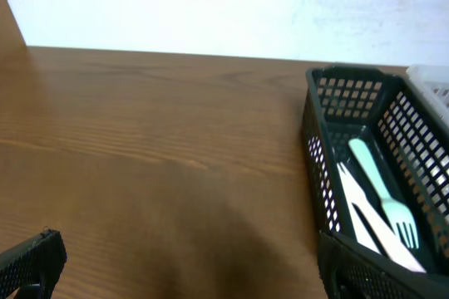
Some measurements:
1. Please report the left/right offset of the black basket located at (365, 105) from the gripper. Tell me briefly.
Best guess: 25.7 cm right.
2. fingertips—the white plastic fork located at (398, 214) distance? Tell me briefly.
Around 29.2 cm to the white plastic fork located at (398, 214).
3. After going 20 cm forward, am I still short of the black basket located at (365, 105)?
yes
